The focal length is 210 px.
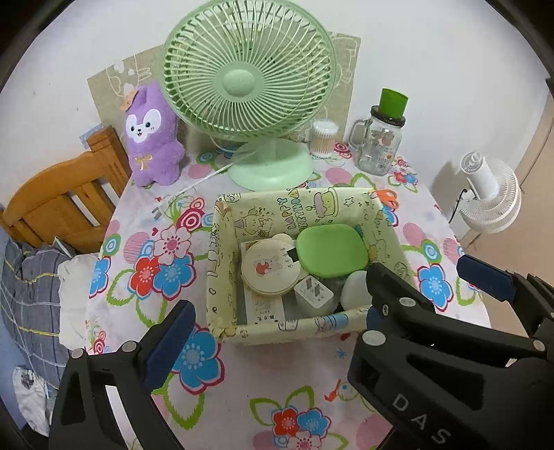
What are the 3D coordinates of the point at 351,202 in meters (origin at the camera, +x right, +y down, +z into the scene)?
(0.092, -0.050, 0.258)

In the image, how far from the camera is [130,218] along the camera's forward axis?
0.345 meters

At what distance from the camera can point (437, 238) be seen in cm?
32.3

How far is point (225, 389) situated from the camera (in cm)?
20.2

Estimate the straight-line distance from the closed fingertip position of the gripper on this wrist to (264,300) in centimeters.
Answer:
11.5

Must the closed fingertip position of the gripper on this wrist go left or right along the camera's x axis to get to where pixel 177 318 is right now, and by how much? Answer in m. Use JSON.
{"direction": "left", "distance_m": 0.048}

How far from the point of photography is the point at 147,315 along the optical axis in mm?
247

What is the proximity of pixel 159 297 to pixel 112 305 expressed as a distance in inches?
3.84

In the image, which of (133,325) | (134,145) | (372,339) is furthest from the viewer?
(134,145)

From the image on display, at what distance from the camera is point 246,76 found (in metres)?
0.169

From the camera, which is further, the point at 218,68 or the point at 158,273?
the point at 158,273

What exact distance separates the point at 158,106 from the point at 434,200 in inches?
23.87

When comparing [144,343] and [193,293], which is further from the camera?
[193,293]

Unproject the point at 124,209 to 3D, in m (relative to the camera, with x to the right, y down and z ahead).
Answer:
(-0.328, -0.070, 0.360)

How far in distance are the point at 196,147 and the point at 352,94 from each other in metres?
0.391

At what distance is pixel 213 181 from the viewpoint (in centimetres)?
39.5

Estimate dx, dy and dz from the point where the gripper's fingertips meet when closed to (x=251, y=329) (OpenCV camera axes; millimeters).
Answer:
(-21, 33, 24)

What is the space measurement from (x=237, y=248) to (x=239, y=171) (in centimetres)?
18.2

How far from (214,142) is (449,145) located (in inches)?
29.31

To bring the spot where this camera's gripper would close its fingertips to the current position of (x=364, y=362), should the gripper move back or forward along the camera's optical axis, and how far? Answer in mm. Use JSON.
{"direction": "back", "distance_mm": 76}

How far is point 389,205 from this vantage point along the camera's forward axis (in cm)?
36.4

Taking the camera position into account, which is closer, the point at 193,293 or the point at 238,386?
the point at 238,386

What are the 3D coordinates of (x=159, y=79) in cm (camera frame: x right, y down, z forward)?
(-15.2, -20.6, 17.7)

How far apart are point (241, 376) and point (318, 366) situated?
0.093 m

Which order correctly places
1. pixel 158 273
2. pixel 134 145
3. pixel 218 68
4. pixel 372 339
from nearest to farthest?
pixel 372 339, pixel 218 68, pixel 158 273, pixel 134 145

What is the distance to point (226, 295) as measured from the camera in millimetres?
200

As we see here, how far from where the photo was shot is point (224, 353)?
228mm
